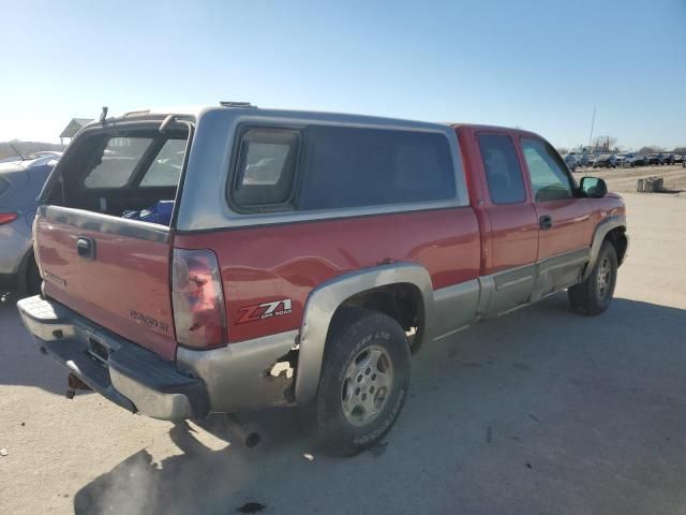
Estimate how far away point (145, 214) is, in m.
3.238
